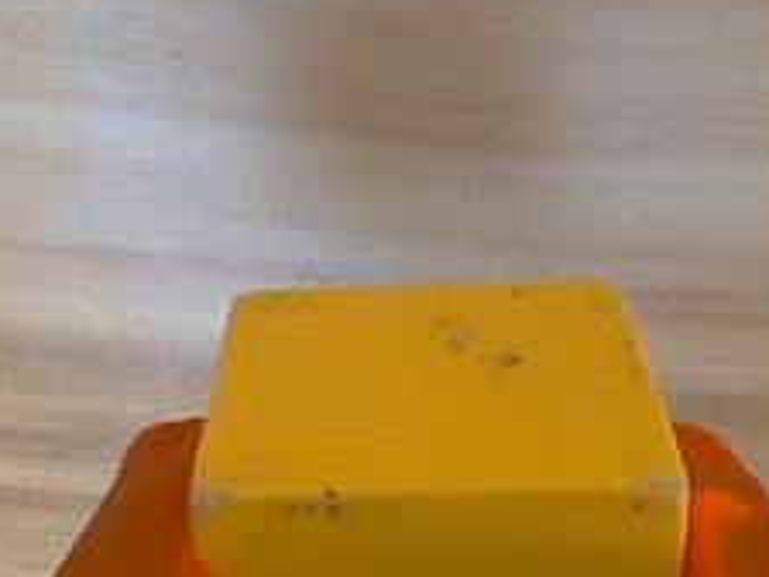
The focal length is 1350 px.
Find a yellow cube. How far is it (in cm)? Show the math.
Location: (437, 485)
Endpoints: (201, 551), (681, 538)
Span in the image = sqrt((681 - 201)^2 + (551 - 538)^2) = 480 px
Physical span: about 4.0 cm
Distance = focal length * physical span / span in the image = 1350 * 4.0 / 480 = 11.2 cm
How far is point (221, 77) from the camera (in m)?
0.208
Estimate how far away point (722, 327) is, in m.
0.225
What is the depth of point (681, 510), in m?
0.111
